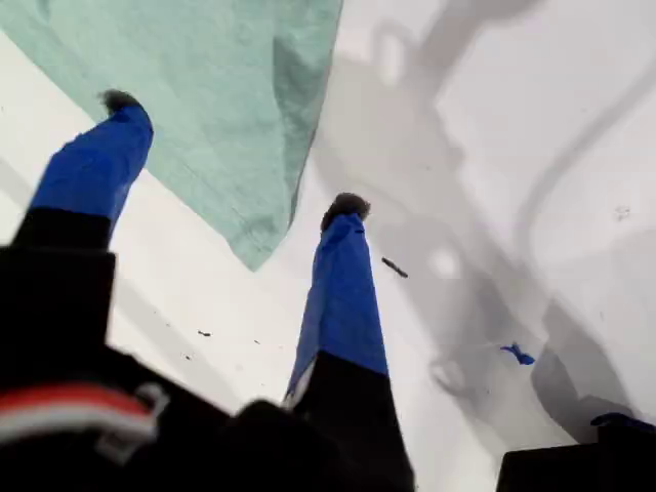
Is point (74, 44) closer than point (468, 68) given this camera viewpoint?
No

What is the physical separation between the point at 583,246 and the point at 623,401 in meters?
0.07

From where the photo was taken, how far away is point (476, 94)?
0.661 feet

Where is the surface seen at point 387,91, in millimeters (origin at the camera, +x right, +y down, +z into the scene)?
(27, -67, 217)

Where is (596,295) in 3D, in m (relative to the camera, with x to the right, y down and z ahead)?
(0.112, 0.021, 0.210)

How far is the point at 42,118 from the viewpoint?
0.31 m

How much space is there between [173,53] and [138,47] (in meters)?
0.02

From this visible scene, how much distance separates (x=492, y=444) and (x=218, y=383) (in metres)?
0.18

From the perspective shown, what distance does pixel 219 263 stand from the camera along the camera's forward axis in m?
0.30

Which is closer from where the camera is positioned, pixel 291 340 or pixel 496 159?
pixel 496 159

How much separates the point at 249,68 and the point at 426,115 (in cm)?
8.9

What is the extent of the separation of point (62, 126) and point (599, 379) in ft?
1.05

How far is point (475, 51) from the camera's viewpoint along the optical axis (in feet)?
0.64

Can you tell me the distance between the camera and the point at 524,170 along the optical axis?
20.5cm

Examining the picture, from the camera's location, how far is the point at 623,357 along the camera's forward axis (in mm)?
215

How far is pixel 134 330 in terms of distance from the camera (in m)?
0.36

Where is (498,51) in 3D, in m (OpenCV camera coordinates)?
(0.066, -0.074, 0.192)

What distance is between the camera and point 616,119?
18.3 centimetres

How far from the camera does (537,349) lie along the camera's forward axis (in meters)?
0.23

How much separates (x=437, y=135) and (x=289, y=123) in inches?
2.85
